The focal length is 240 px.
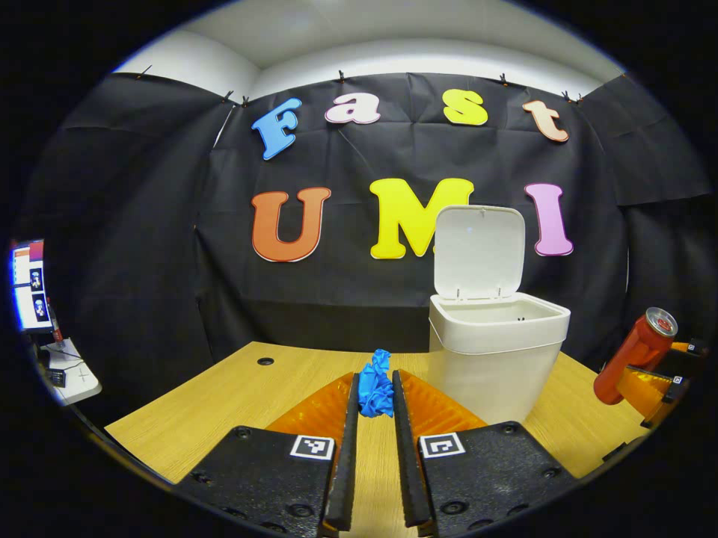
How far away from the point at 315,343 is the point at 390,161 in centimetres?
76.5

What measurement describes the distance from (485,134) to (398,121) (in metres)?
0.341

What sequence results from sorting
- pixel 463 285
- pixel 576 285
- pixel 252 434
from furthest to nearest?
pixel 576 285 > pixel 463 285 > pixel 252 434

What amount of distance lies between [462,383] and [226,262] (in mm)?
863

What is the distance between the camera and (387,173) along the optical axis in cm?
76.2

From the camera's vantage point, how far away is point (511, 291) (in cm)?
40.5

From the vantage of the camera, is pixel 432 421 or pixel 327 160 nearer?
pixel 432 421

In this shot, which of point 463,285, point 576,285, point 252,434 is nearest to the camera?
point 252,434

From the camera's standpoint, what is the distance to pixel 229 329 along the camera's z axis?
843 millimetres

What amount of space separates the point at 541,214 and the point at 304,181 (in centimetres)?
84.6

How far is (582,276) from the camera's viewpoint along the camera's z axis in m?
0.585

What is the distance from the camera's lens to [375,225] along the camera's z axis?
763 mm

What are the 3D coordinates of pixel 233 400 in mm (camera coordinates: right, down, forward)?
(-294, 334, 413)

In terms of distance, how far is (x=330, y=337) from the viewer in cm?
77.1

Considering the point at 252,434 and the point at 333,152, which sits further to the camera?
the point at 333,152

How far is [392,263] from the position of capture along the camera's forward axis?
0.750m

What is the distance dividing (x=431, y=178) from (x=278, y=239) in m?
0.586

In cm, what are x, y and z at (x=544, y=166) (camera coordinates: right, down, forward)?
(66.8, -44.1, 60.4)

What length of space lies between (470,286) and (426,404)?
37.2 centimetres

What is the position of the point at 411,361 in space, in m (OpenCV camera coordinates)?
(0.153, 0.311, 0.649)

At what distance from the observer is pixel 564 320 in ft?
0.723

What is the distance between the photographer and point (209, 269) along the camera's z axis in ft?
2.663
